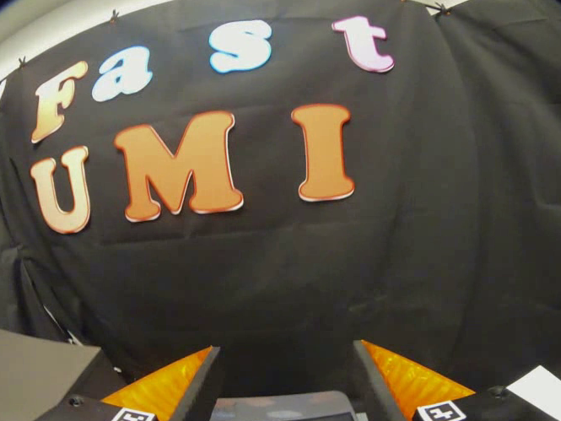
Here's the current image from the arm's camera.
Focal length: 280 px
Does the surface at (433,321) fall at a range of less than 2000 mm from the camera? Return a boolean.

True

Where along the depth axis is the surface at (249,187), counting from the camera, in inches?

31.2 in.

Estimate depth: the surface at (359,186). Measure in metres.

Maybe 0.804 m.

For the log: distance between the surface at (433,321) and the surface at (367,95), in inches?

The distance is about 37.5 in.

